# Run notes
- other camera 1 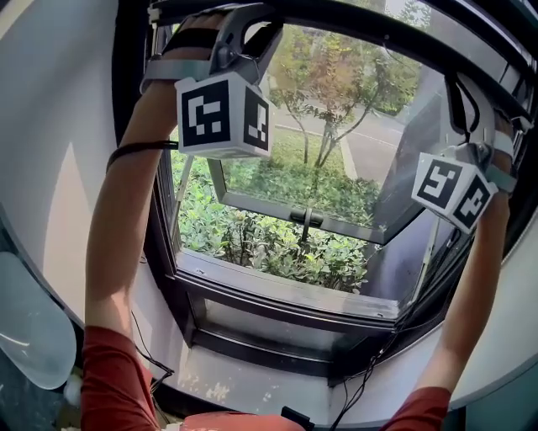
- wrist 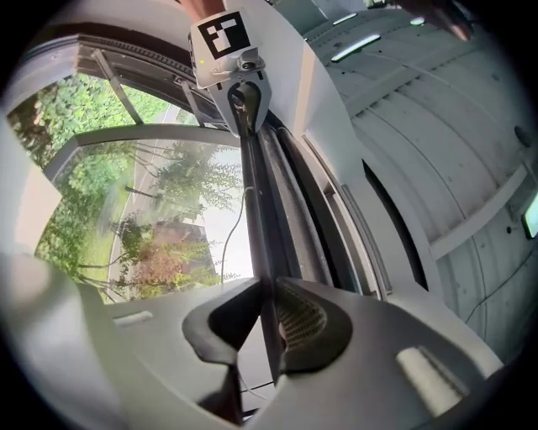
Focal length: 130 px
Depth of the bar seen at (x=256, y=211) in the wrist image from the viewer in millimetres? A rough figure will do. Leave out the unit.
135
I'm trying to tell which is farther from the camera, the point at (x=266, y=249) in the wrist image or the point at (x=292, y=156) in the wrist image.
point at (x=292, y=156) in the wrist image
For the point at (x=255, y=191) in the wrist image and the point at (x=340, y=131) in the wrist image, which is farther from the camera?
point at (x=340, y=131) in the wrist image
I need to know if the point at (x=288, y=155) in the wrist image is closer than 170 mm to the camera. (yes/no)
No.
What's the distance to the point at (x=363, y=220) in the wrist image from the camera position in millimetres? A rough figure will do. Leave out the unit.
699
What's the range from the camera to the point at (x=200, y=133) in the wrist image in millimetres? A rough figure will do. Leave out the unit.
345
